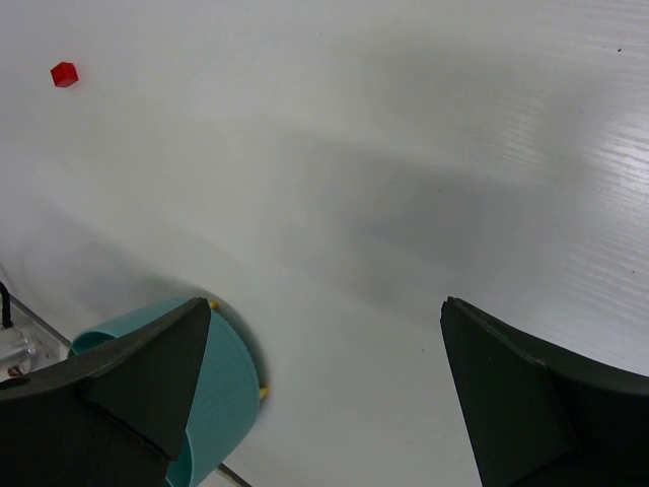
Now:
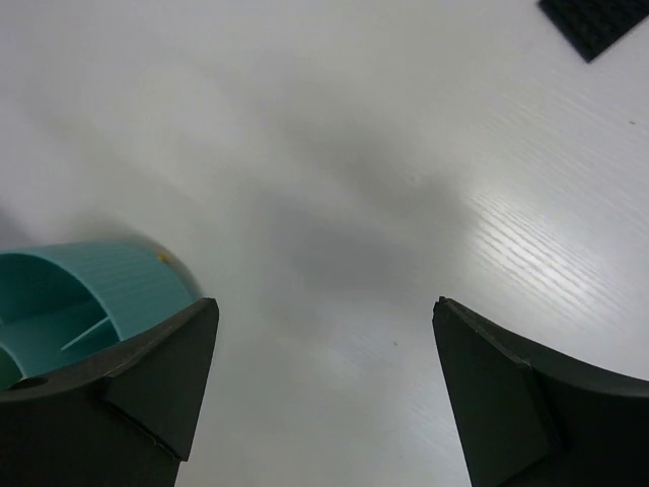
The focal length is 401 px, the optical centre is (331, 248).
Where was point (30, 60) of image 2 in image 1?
[91, 167]
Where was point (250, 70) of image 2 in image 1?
[231, 124]
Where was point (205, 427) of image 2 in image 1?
[285, 444]
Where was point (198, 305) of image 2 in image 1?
on the gripper
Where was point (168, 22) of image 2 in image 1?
[163, 105]
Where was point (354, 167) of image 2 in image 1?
[337, 187]
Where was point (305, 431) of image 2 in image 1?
[365, 442]
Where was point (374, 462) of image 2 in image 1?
[436, 468]
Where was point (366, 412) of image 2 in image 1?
[414, 420]
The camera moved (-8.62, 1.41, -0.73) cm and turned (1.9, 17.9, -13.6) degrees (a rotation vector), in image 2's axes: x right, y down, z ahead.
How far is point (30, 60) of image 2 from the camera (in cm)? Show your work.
Match in image 1: (91, 167)
Lens distortion: small
Without the rotation = (91, 167) rotated by (-1.9, -17.9, 13.6) degrees = (-85, 73)
Disparity in x = -85 - 30 = -115 px
Pixels from centre = -85 - 331 = -416 px
Depth = (focal length * move right - pixels from centre * move ahead) / disparity = (401 * (-8.62) - (-416) * (-0.73)) / (-115) = (-3456.62 - 303.68) / (-115) = -3760.3 / (-115) = 32.7 cm
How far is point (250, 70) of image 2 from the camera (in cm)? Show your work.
Match in image 1: (231, 124)
Lens distortion: small
Without the rotation = (231, 124) rotated by (-1.9, -17.9, 13.6) degrees = (122, 86)
Disparity in x = 122 - 250 = -128 px
Pixels from centre = 122 - 331 = -209 px
Depth = (focal length * move right - pixels from centre * move ahead) / disparity = (401 * (-8.62) - (-209) * (-0.73)) / (-128) = (-3456.62 - 152.57) / (-128) = -3609.19 / (-128) = 28.2 cm
